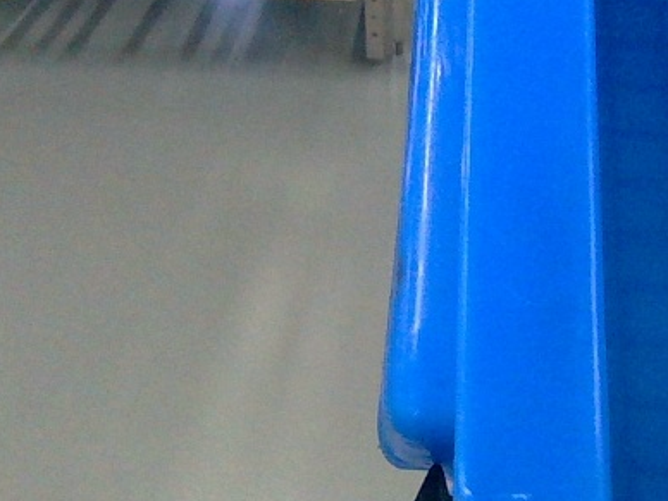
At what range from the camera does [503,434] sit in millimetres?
62

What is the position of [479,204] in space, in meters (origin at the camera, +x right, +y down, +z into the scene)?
(0.015, -0.005, 0.070)

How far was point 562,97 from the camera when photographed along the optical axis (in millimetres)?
73

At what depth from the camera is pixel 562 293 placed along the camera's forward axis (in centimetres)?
6.6

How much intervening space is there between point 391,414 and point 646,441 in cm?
17.0

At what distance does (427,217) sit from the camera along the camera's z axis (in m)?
0.08

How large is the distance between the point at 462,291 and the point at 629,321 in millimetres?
176

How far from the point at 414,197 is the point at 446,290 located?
1.3 centimetres

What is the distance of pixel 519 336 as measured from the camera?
0.212 feet

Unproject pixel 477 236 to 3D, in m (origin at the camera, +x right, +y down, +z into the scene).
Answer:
(0.014, -0.001, 0.069)

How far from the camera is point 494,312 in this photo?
6.6cm

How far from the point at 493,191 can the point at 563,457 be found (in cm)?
2.7

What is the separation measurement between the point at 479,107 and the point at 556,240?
17mm

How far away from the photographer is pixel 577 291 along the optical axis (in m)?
0.07

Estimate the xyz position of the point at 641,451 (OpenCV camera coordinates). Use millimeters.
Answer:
(96, 63, 204)

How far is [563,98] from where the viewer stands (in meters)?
0.07

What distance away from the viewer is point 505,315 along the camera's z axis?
6.5cm
